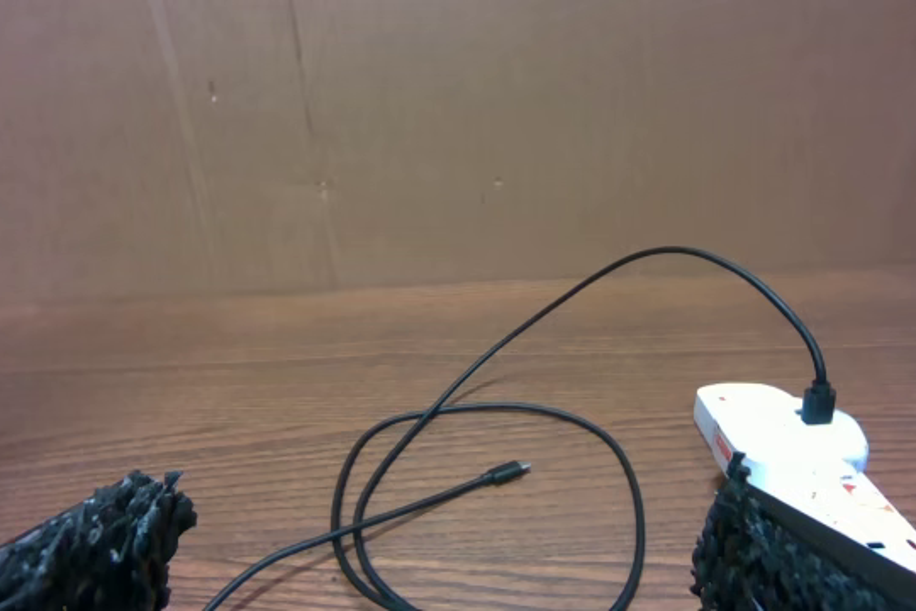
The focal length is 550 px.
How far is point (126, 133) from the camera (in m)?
0.595
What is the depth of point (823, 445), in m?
0.277
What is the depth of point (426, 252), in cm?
63.4
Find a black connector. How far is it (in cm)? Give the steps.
Location: (816, 413)
Edge pixels: (815, 423), (822, 383)
Size in the image = sqrt((822 - 815)^2 + (423 - 383)^2) = 41 px
Actual size ≈ 2.2 cm
Depth = focal length * actual size / size in the image = 550 * 2.2 / 41 = 29.5 cm
